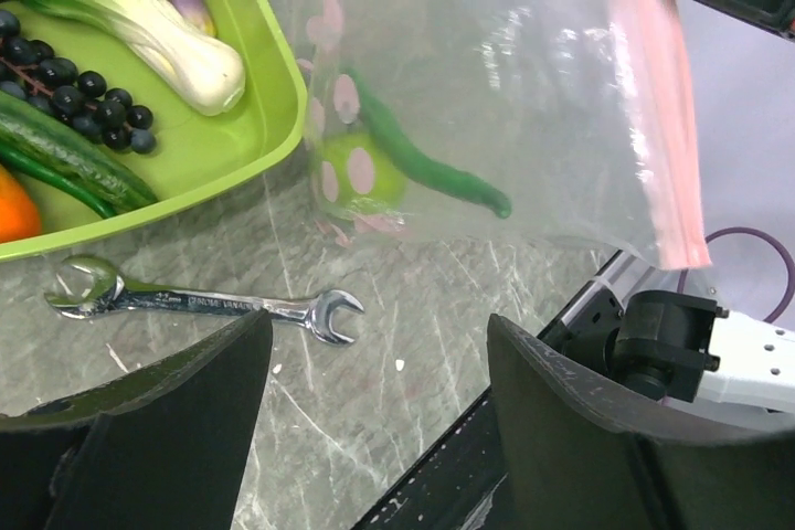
you're the gripper. is the silver wrench less than 20 centimetres from your fingertips? True or false?
false

Please tell me the depth of the thin green pepper at <14, 160> as seen from the camera. Report lengths in centimeters. Leave out the unit.
30.5

Sideways distance, fingertips to the thin green pepper at <14, 160>? Report lengths in centimeters.
24.4 left

